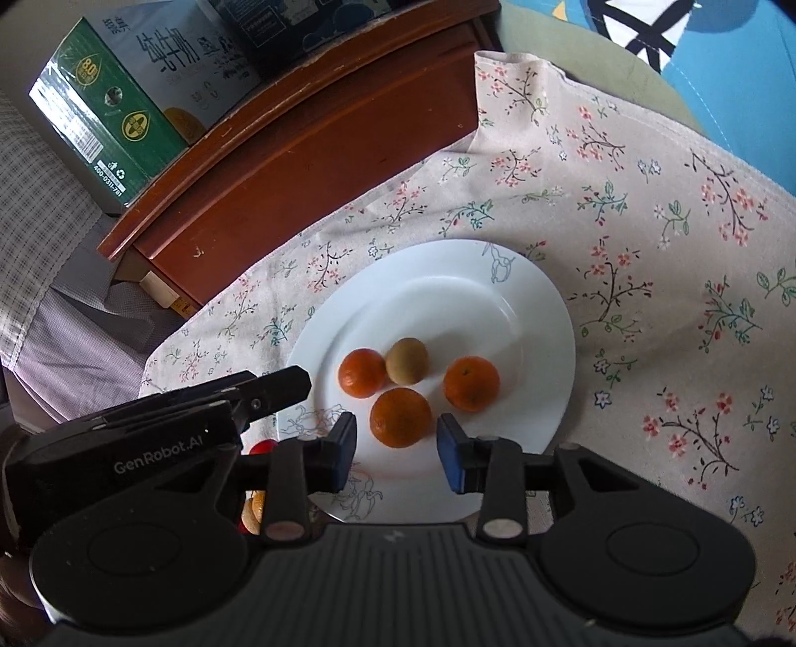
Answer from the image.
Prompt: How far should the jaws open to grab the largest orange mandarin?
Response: 3.5 cm

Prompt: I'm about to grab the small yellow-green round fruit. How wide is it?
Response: 2.6 cm

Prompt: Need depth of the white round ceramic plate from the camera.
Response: 22.1 cm

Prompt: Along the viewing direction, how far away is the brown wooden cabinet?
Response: 32.2 cm

